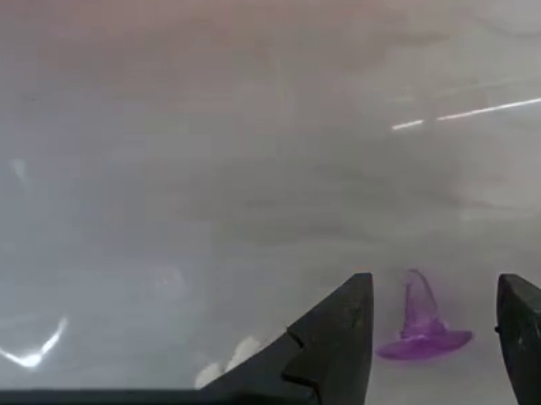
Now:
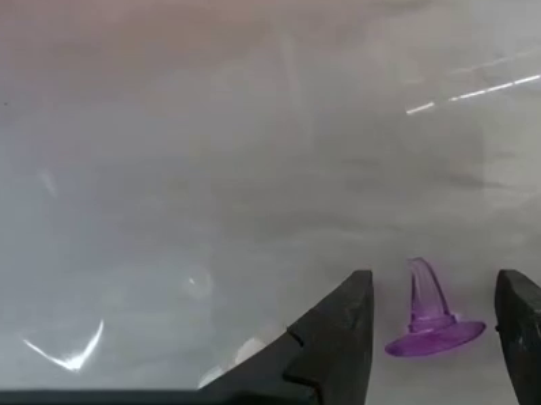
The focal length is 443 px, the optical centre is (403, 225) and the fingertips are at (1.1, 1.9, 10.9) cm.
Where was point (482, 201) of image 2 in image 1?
[467, 219]
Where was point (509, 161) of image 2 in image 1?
[493, 183]
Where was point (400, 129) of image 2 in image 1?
[391, 147]
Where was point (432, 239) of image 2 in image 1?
[420, 253]
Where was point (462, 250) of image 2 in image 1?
[450, 264]
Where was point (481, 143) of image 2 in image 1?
[467, 165]
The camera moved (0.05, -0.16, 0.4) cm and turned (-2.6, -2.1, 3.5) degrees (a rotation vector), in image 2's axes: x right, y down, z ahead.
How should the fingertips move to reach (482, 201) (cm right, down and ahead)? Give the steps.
Same point in image 1: (467, 219)
Lens distortion: small
With the camera's turn undone = (467, 219) rotated by (2.6, 2.1, -3.5) degrees = (483, 194)
Parallax in y = 194 − 201 = -7 px, too small to triangulate
Depth ≈ 10.5 cm
Right of the camera = (x − centre x) × depth ÷ focal length = (482 − 403) × 10.5 ÷ 443 = 1.9 cm
Down from the camera = (y − centre y) × depth ÷ focal length = (201 − 225) × 10.5 ÷ 443 = -0.6 cm
From the fingertips = (right, down, depth) − fingertips = (1.9, -0.6, 10.5) − (1.1, 1.9, 10.9) = (0.8, -2.5, -0.4) cm
Would closing now pinch that exact spot? no
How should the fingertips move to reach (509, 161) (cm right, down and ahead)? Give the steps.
Same point in image 1: (493, 183)
Lens distortion: small
With the camera's turn undone = (493, 183) rotated by (2.6, 2.1, -3.5) degrees = (507, 156)
Parallax in y = 156 − 161 = -5 px, too small to triangulate
Depth ≈ 10.4 cm
Right of the camera = (x − centre x) × depth ÷ focal length = (509 − 403) × 10.4 ÷ 443 = 2.5 cm
Down from the camera = (y − centre y) × depth ÷ focal length = (161 − 225) × 10.4 ÷ 443 = -1.5 cm
From the fingertips = (right, down, depth) − fingertips = (2.5, -1.5, 10.4) − (1.1, 1.9, 10.9) = (1.4, -3.4, -0.5) cm
Would closing now pinch that exact spot? no
